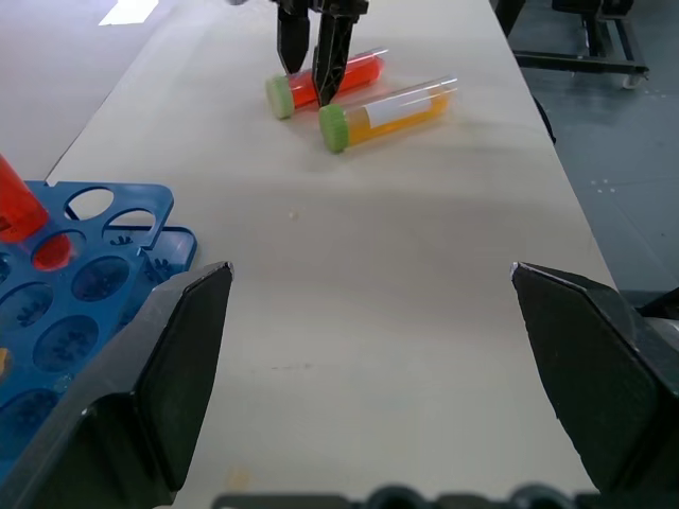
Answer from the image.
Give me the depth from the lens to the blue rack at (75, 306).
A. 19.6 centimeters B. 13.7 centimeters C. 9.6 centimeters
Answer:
A
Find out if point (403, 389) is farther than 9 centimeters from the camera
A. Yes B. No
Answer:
A
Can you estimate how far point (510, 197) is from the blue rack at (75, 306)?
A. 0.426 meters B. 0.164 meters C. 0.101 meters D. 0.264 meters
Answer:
D
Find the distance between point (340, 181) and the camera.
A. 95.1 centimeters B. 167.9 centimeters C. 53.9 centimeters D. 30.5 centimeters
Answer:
D
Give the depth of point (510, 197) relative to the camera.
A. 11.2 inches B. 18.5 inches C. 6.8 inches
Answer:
A
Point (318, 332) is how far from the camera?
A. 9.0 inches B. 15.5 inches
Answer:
A
